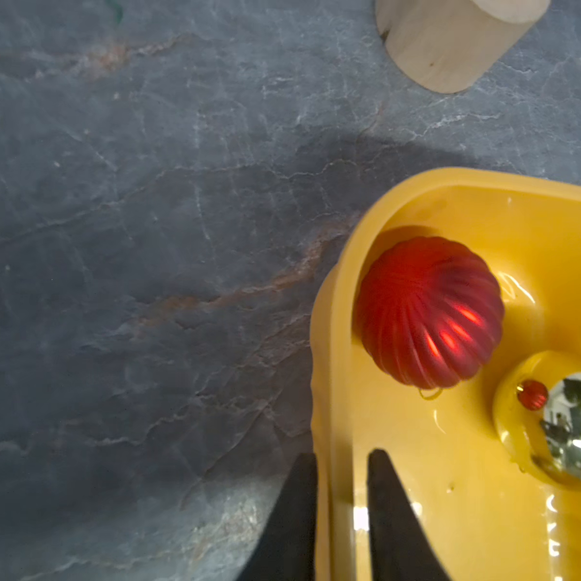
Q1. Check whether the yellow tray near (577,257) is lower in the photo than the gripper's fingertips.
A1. No.

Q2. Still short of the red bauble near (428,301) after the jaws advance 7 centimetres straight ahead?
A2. no

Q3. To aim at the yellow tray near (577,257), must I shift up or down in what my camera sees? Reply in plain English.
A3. For pointing at the yellow tray, the required shift in the wrist image is up.

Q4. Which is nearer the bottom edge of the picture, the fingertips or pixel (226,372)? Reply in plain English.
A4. The fingertips are closer to the bottom edge than pixel (226,372).

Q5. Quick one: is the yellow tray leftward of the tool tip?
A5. no

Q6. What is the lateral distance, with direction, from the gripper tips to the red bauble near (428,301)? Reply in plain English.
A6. The lateral shift required before the jaws line up with the red bauble near (428,301) is 3.3 centimetres to the right.

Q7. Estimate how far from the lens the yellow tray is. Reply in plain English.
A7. The yellow tray appears at a camera distance of 15.0 centimetres.

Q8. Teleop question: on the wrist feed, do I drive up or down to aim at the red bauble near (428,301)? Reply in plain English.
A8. In the wrist camera frame, the gripper points at the red bauble near (428,301) by going up.

